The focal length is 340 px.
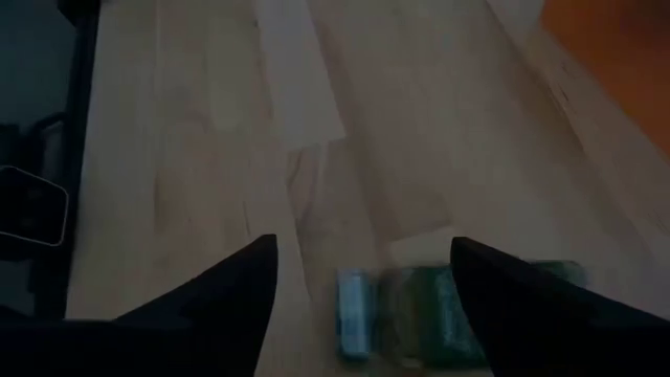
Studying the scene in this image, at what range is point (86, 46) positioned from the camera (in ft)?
1.03

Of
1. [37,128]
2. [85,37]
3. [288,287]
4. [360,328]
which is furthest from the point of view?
[85,37]

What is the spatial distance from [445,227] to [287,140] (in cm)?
12.0

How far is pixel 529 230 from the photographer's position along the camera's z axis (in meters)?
0.19

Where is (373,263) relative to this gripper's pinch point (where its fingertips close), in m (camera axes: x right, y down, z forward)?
(0.010, 0.024, 0.088)

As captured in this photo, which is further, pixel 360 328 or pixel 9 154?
pixel 9 154

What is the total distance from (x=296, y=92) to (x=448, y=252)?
15.6cm

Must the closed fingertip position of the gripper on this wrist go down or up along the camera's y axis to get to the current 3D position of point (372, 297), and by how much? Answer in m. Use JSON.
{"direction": "down", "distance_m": 0.041}

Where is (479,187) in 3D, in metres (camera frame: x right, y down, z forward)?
(0.086, -0.001, 0.207)

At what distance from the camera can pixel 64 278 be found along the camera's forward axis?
0.713 feet

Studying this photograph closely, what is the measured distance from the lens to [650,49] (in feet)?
0.76

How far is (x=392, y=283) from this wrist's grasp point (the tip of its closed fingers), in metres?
0.09

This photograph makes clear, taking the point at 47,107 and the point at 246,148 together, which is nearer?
the point at 246,148

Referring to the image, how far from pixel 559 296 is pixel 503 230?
5.47 inches

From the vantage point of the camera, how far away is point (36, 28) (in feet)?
1.07

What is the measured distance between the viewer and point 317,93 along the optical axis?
0.829ft

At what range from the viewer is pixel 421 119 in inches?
9.13

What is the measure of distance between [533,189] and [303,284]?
5.82 inches

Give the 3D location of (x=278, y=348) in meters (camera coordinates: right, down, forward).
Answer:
(-0.032, 0.086, 0.185)

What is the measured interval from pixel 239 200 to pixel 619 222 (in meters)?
0.23

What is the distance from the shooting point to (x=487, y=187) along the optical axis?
0.21 metres

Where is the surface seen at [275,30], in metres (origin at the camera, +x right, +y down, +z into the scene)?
(-0.053, -0.134, 0.286)

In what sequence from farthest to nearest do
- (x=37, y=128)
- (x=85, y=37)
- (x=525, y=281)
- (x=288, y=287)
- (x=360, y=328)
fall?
(x=85, y=37) → (x=37, y=128) → (x=288, y=287) → (x=360, y=328) → (x=525, y=281)

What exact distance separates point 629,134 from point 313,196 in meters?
0.20

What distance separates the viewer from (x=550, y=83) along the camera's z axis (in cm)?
23.1

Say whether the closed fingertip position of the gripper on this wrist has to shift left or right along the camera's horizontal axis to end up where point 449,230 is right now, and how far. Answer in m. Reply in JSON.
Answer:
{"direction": "right", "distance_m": 0.054}
